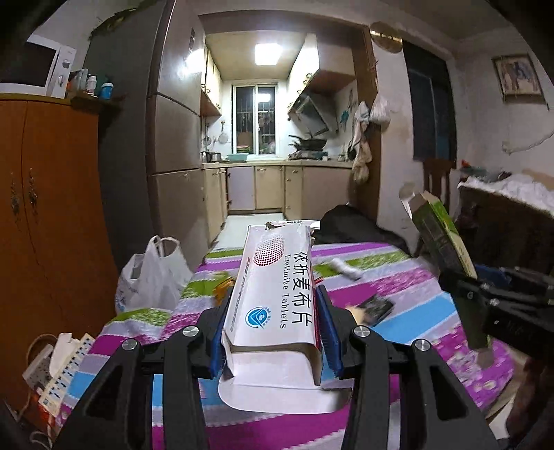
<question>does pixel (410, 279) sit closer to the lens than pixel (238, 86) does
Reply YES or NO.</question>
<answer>YES.</answer>
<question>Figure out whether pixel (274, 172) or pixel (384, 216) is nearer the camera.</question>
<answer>Pixel (384, 216).</answer>
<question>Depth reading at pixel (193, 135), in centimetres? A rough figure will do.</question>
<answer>Around 107 centimetres.</answer>
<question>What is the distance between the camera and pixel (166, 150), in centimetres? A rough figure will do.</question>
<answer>Around 79 centimetres.</answer>
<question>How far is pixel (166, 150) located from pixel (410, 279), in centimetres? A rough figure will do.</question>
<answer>Around 100 centimetres.</answer>
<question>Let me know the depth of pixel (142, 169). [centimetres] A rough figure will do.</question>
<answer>Around 72 centimetres.</answer>
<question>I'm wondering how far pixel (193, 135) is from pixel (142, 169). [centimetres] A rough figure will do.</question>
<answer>Around 47 centimetres.</answer>
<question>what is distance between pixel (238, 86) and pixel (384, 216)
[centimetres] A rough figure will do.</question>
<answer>Around 319 centimetres.</answer>
